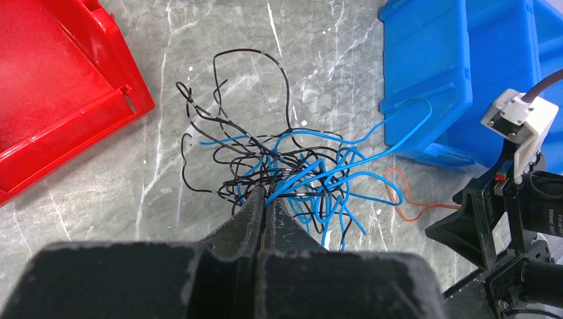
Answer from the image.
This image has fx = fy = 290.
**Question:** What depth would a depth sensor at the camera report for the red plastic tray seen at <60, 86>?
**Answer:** About 0.215 metres.

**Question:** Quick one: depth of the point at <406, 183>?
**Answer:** About 0.377 metres.

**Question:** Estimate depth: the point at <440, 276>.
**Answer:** About 0.383 metres.

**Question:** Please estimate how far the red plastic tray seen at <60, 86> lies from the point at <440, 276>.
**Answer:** About 0.468 metres.

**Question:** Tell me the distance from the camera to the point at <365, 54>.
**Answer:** About 0.374 metres.

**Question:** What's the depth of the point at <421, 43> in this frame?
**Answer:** About 0.331 metres.

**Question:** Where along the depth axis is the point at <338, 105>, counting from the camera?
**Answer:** About 0.341 metres.

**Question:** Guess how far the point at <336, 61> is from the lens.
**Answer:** About 0.350 metres.

